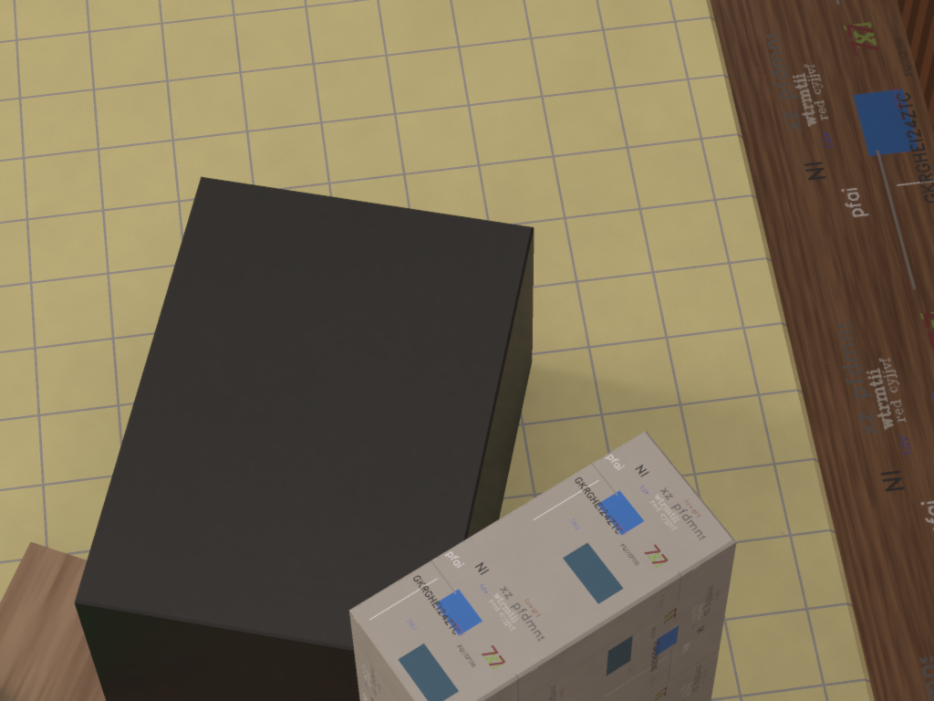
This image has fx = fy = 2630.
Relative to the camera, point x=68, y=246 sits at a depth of 96.2 centimetres.
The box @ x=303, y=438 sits 81.8 centimetres from the camera.
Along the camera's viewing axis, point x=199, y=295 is 84.5 centimetres out.
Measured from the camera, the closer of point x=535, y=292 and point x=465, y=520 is point x=465, y=520.
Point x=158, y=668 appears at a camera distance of 82.1 centimetres.
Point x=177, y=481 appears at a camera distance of 81.0 centimetres.
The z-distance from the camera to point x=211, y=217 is 86.1 centimetres.
